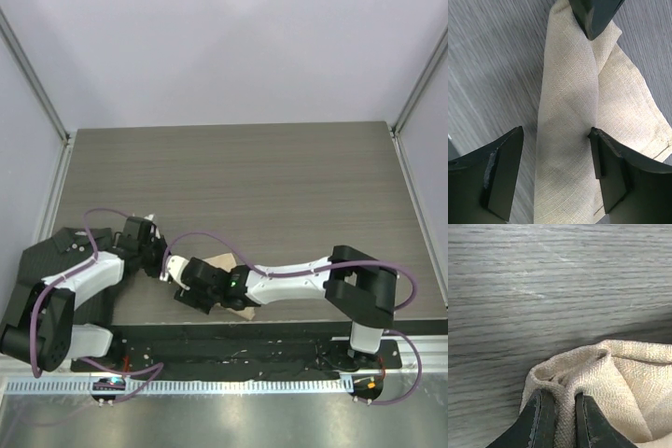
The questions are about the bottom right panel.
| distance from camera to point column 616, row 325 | 16.0 centimeters |
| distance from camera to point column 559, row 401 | 14.2 centimeters |
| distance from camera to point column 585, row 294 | 14.5 centimeters |
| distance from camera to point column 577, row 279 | 14.1 centimeters |
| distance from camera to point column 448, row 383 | 13.3 centimeters |
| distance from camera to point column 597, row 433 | 9.7 centimeters |
